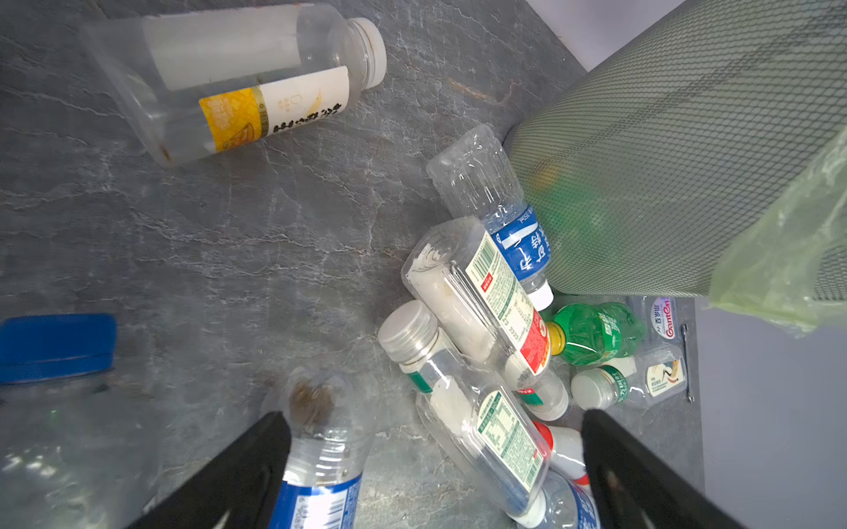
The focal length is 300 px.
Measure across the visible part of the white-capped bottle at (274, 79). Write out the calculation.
True size: about 14.8 cm
Endpoints: (112, 96), (385, 69)
Size in pixels = sqrt((385 - 112)^2 + (96 - 69)^2) = 274 px
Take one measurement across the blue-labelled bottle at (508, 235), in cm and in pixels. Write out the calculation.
True size: about 16.2 cm
Endpoints: (454, 142), (549, 304)
Size in pixels = sqrt((549 - 454)^2 + (304 - 142)^2) = 188 px
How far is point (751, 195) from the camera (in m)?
0.170
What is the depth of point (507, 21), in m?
0.372
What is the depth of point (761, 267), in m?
0.175
